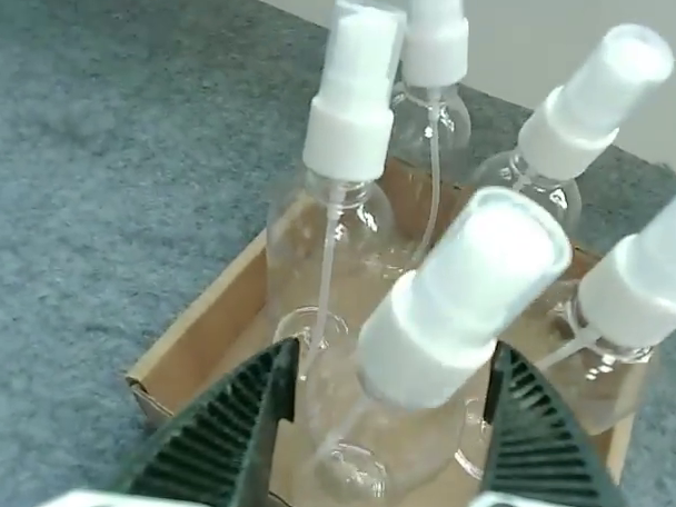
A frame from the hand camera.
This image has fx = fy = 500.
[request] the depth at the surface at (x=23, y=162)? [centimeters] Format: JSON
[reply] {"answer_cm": 27.1}
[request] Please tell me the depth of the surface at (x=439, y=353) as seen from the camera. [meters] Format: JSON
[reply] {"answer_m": 0.087}
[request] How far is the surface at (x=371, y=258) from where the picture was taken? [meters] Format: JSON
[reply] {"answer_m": 0.155}
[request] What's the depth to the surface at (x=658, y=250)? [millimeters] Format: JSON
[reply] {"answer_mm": 105}
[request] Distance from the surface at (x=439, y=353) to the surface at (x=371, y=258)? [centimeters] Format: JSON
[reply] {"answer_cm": 7.0}
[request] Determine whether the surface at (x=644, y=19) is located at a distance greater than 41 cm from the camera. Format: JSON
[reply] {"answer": false}
